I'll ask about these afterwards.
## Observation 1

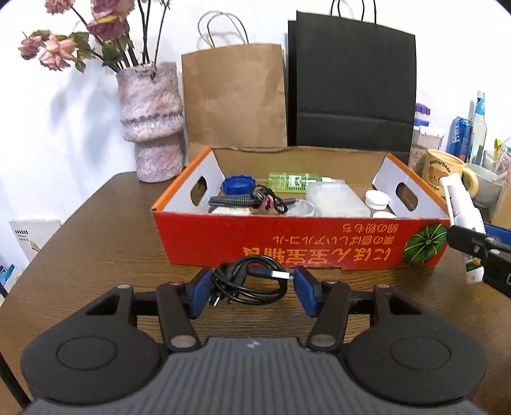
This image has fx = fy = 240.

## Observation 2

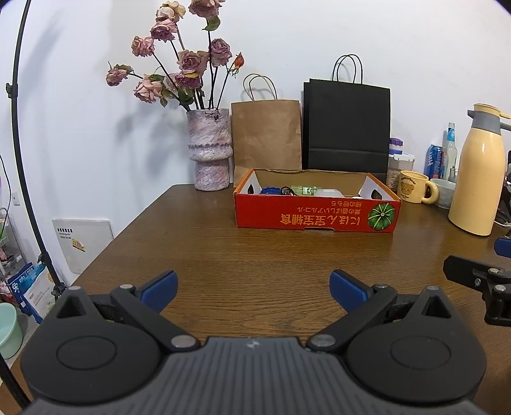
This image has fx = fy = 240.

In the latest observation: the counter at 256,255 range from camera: 37.8 cm.
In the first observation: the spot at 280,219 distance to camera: 20.5 cm.
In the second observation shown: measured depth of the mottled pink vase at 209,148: 63.6 cm.
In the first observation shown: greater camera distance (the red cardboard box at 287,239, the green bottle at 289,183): The green bottle.
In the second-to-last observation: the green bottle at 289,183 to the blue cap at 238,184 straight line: 8.2 cm.
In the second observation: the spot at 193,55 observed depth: 45.7 cm.
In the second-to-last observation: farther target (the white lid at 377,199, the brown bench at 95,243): The white lid.
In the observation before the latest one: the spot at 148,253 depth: 27.3 cm.
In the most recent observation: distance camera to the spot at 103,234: 90.5 cm.
